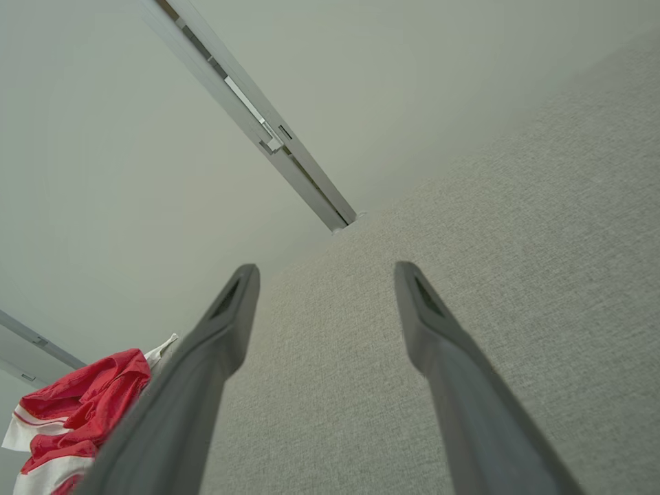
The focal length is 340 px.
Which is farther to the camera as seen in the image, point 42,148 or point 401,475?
point 42,148

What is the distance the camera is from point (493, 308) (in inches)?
9.20

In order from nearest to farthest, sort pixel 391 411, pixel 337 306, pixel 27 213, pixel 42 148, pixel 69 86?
1. pixel 391 411
2. pixel 337 306
3. pixel 69 86
4. pixel 42 148
5. pixel 27 213

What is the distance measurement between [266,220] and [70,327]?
0.74 meters

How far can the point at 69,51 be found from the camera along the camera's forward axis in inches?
23.79

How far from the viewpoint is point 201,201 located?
77.0 centimetres

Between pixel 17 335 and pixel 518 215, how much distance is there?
1.33 metres

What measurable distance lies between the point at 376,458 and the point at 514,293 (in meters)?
0.14

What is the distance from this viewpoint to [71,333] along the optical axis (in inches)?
39.60

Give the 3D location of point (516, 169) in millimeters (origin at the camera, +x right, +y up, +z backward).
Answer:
(175, 73, -324)

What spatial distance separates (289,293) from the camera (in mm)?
431

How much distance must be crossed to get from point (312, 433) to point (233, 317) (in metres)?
0.20

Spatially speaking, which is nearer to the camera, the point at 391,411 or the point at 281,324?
the point at 391,411

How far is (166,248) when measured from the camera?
84.0 cm

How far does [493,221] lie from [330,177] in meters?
0.49

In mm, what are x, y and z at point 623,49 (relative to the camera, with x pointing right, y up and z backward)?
(334, 225, -382)

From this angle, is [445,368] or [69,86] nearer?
[445,368]

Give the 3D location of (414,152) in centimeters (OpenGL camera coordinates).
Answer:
(17.6, 19.7, -71.3)

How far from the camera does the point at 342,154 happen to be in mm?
717

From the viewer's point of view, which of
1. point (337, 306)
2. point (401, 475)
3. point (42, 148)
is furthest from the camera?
point (42, 148)

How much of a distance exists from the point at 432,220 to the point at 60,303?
1.08m

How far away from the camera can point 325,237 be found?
814mm

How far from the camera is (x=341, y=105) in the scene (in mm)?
665
